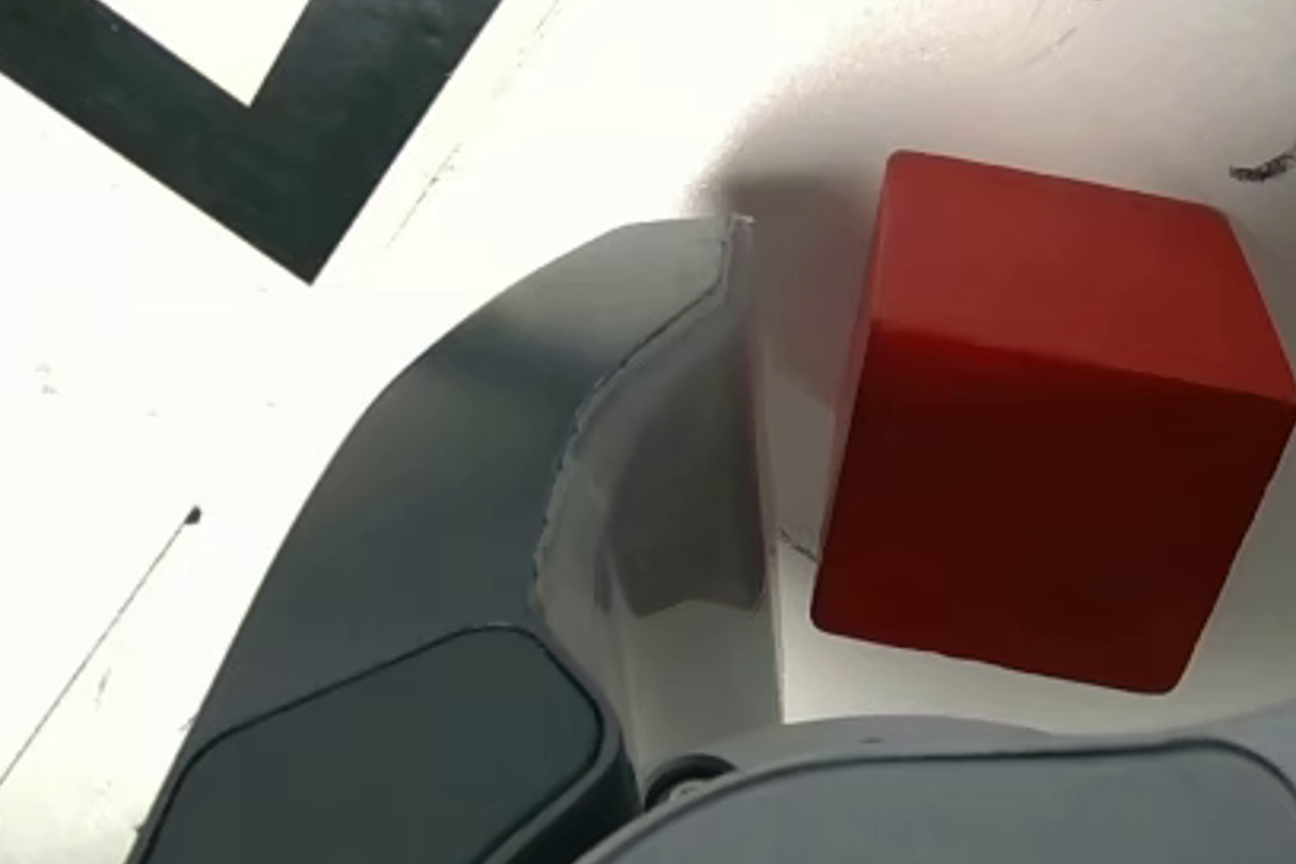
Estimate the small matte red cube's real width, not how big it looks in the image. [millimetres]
The span of the small matte red cube from edge to edge is 39 mm.
